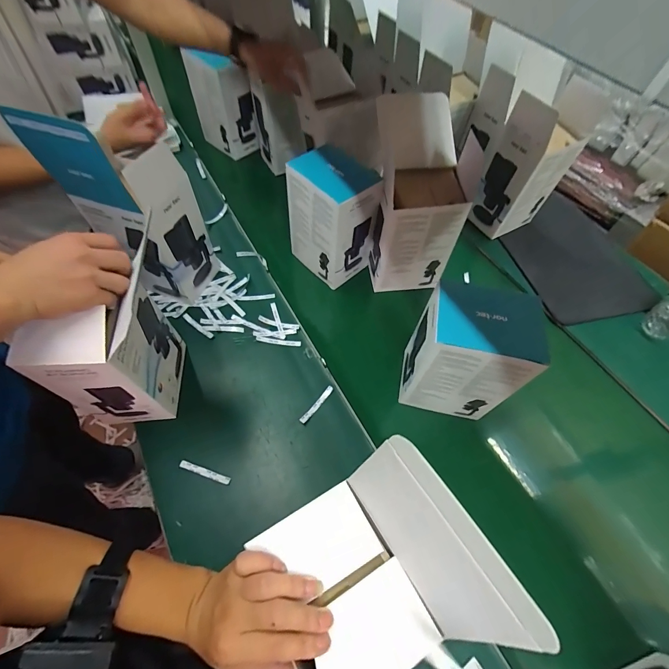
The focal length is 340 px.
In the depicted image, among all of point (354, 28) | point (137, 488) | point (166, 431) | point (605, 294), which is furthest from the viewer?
point (137, 488)

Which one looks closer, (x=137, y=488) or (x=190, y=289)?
(x=190, y=289)

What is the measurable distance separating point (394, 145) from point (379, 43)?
1.463 ft

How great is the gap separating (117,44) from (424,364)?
1.32m

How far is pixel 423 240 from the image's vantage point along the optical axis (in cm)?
65.2

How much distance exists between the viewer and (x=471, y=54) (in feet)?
2.65

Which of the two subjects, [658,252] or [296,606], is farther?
[658,252]

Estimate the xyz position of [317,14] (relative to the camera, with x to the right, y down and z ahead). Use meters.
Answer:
(-0.054, -1.008, 1.066)

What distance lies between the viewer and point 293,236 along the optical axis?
76.4 cm

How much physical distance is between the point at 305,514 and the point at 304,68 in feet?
2.65

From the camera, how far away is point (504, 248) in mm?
877

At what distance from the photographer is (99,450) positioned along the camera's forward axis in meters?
1.04

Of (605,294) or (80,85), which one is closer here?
(605,294)

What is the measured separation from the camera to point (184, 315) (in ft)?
2.32

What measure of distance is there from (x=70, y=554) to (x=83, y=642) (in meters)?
0.07

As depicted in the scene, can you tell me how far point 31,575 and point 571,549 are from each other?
1014 mm

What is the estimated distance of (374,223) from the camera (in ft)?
2.31

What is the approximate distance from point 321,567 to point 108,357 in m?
0.33

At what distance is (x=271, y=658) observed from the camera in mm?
268

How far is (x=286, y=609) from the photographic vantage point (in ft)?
0.92

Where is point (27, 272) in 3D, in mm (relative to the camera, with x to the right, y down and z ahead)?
(-321, -65, 354)

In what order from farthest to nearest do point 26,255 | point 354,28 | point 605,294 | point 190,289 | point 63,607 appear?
1. point 354,28
2. point 605,294
3. point 190,289
4. point 26,255
5. point 63,607

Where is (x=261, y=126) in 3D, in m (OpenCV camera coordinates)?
(-0.198, -0.563, 0.916)
